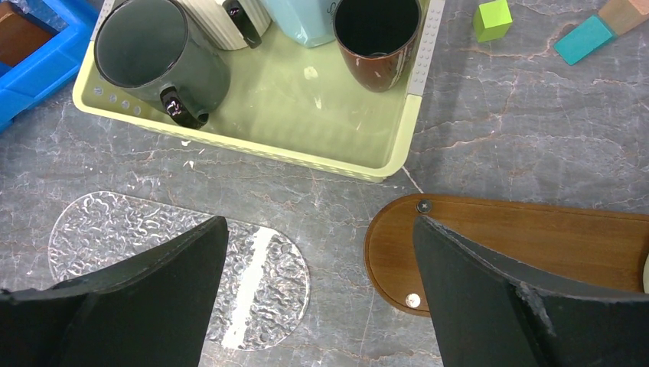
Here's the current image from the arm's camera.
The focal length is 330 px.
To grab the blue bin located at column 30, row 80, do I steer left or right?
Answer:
Left.
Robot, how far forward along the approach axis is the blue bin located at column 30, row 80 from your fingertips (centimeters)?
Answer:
22.6 cm.
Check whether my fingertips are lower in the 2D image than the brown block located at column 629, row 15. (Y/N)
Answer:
Y.
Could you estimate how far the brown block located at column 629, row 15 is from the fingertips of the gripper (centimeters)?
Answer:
33.8 cm.
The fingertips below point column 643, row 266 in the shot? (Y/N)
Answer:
N.
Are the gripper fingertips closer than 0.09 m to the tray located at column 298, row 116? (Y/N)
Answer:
N.
